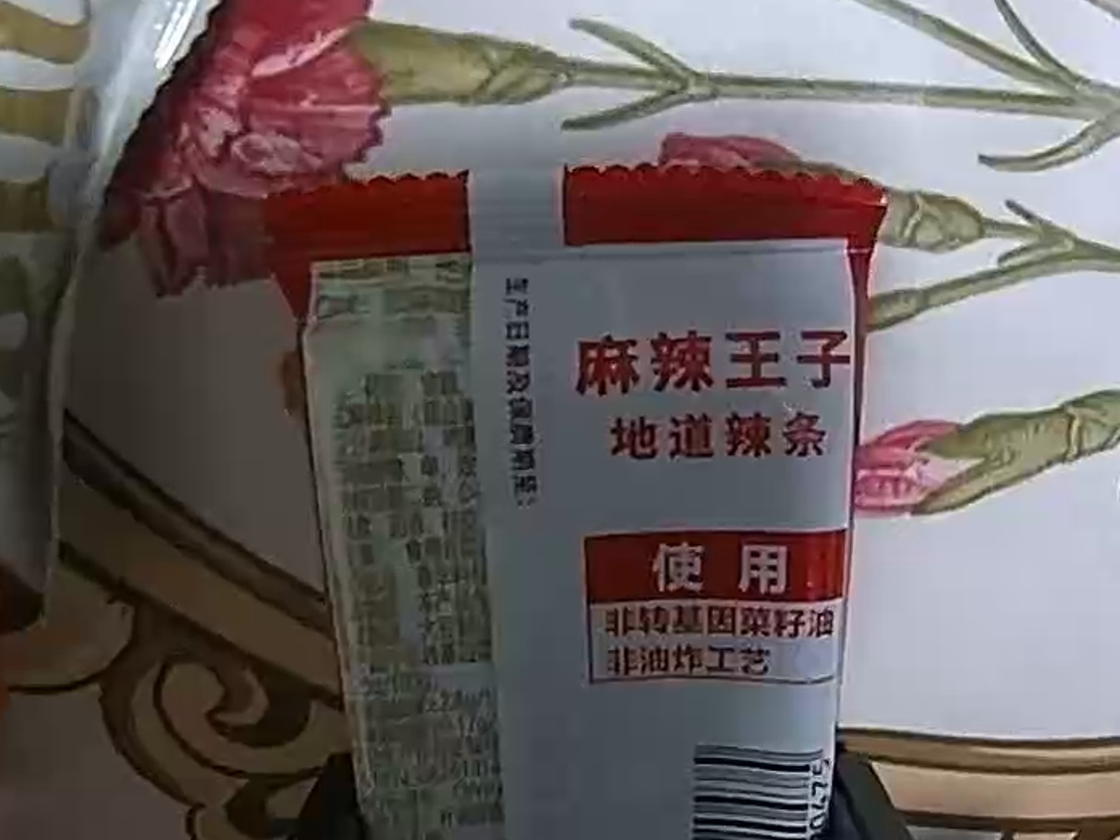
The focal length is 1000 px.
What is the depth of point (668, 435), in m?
0.090
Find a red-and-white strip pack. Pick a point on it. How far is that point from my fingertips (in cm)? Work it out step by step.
Where the fingertips would meet: at (594, 765), depth ≈ 13.1 cm
Red-and-white strip pack: at (578, 391), depth ≈ 8.9 cm
Forward = object depth − fingertip depth = 8.9 − 13.1 = -4.2 cm
Right of the fingertips ≈ -0.1 cm
Down from the fingertips ≈ -4.5 cm
Straight-line distance = √(forward² + right² + down²) = √((-4.2)² + (-0.1)² + (-4.5)²) = 6.2 cm
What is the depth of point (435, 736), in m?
0.099
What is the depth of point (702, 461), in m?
0.090
